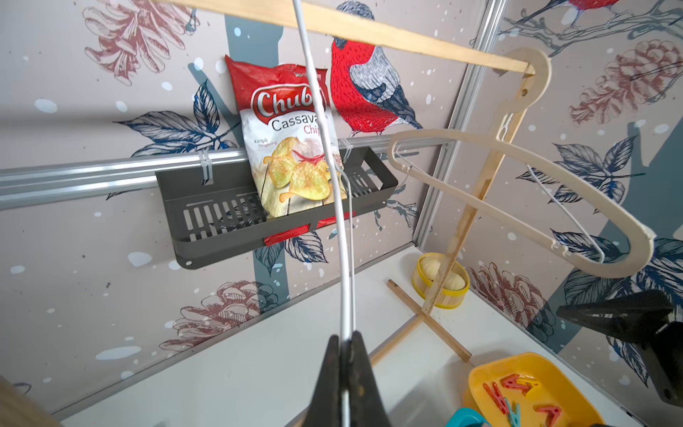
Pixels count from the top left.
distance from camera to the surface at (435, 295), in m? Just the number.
0.62
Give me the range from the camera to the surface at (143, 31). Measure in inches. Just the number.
12
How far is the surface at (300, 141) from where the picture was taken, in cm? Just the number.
39
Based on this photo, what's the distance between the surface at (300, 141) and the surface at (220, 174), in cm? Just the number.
14
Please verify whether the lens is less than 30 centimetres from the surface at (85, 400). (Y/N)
N
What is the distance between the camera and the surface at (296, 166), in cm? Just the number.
38
